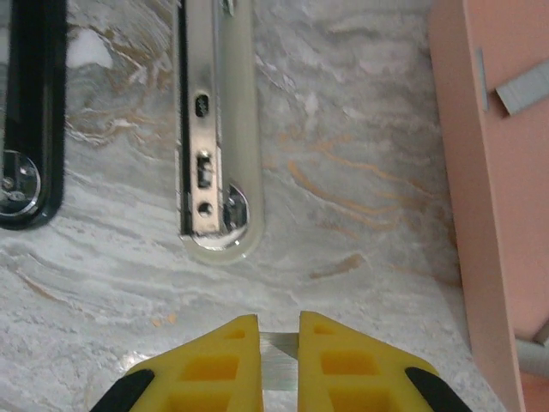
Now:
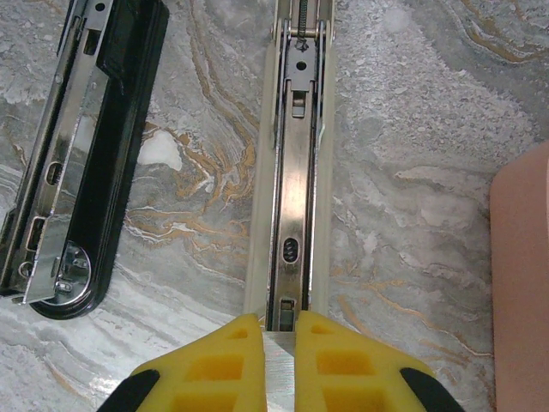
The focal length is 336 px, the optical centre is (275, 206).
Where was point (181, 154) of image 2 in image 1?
[109, 50]
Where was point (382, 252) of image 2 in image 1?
[325, 111]
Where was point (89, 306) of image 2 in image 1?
[45, 214]
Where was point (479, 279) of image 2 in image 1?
[427, 121]
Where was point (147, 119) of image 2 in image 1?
[68, 20]
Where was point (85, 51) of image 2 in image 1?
out of view
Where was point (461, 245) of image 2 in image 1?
[405, 90]
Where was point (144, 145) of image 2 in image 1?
[70, 47]
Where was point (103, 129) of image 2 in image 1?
[18, 29]
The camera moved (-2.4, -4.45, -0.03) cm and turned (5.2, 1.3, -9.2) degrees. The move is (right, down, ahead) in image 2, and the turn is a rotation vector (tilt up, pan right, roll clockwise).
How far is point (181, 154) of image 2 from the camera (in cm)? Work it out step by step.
In image 1: (109, 50)
Lens distortion: small
Corrected for the turn = (109, 50) rotated by (-5.2, -1.3, 9.2) degrees = (130, 60)
Shift in y = 60 − 154 = -94 px
Pixels from centre = 60 − 206 = -146 px
Depth = (focal length × move down − pixels from centre × move ahead) / shift = (336 × (-4.45) − (-146) × (-0.03)) / (-94) = (-1495.2 − 4.38) / (-94) = -1499.58 / (-94) = 16.0 cm
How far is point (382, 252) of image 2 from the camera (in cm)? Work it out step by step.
In image 1: (325, 111)
Lens distortion: small
Corrected for the turn = (325, 111) rotated by (-5.2, -1.3, 9.2) degrees = (328, 152)
Shift in y = 152 − 252 = -100 px
Pixels from centre = 152 − 206 = -54 px
Depth = (focal length × move down − pixels from centre × move ahead) / shift = (336 × (-4.45) − (-54) × (-0.03)) / (-100) = (-1495.2 − 1.62) / (-100) = -1496.82 / (-100) = 15.0 cm
